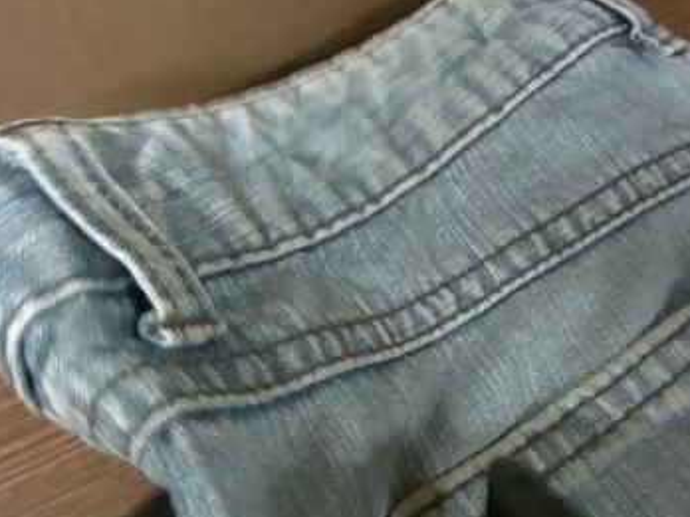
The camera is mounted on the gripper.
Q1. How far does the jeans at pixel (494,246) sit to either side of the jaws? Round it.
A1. right 1 inch

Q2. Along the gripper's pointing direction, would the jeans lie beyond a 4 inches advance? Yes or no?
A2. no

